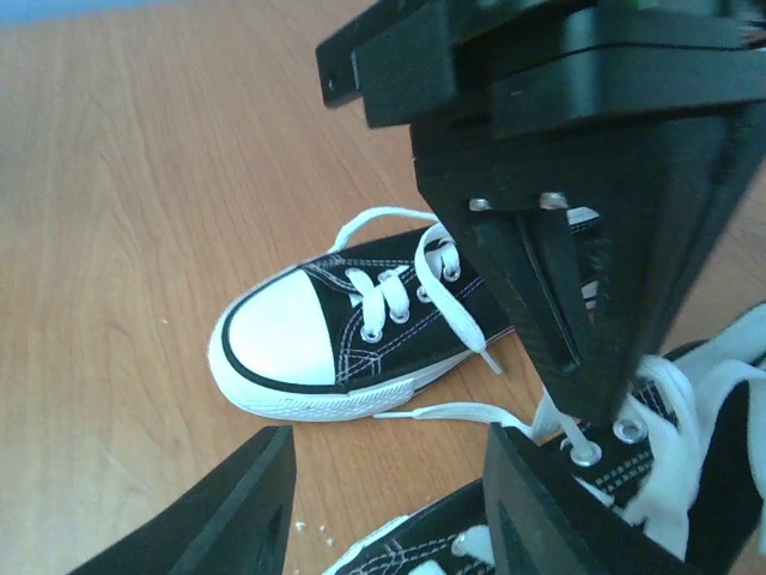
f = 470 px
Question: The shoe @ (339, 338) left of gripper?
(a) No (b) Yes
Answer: (b)

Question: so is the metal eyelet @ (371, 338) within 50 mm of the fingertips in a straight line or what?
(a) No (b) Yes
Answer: (a)

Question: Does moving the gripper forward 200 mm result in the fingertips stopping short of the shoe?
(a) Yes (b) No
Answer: (b)

